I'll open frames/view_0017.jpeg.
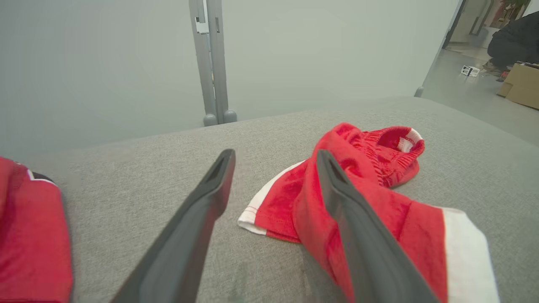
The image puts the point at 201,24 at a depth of 49.9 cm.
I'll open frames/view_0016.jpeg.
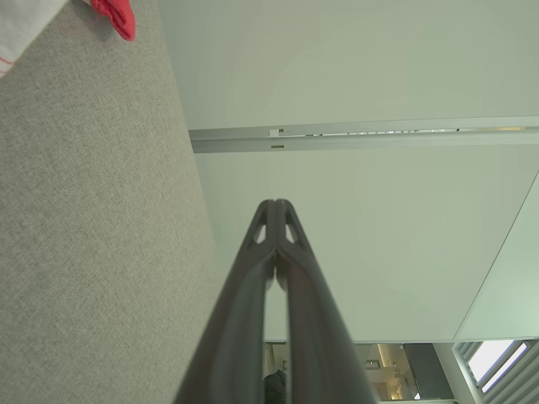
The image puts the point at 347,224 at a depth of 87.2 cm.
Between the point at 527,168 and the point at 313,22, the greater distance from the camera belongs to the point at 527,168.
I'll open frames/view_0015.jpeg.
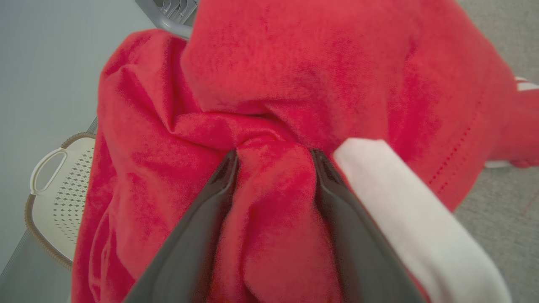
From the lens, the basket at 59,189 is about 45.9 cm away.
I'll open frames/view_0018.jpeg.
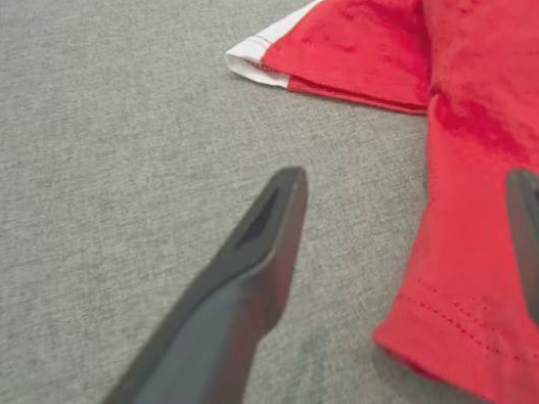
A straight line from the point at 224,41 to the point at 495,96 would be 13.0 cm long.
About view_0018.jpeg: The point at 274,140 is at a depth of 19.1 cm.
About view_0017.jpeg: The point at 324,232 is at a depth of 12.3 cm.
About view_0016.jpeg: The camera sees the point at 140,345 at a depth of 25.6 cm.
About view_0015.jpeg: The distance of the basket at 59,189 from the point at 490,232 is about 70.4 cm.
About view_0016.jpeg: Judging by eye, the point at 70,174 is 17.6 cm from the camera.
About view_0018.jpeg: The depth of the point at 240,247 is 8.7 cm.
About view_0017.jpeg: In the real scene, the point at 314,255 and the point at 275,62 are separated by 58.6 cm, point to point.
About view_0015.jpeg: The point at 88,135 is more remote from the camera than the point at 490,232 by 37.6 cm.
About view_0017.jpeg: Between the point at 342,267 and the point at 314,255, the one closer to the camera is the point at 342,267.
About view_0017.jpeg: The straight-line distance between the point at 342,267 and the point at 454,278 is 5.0 cm.
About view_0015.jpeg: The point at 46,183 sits 43.9 cm from the camera.
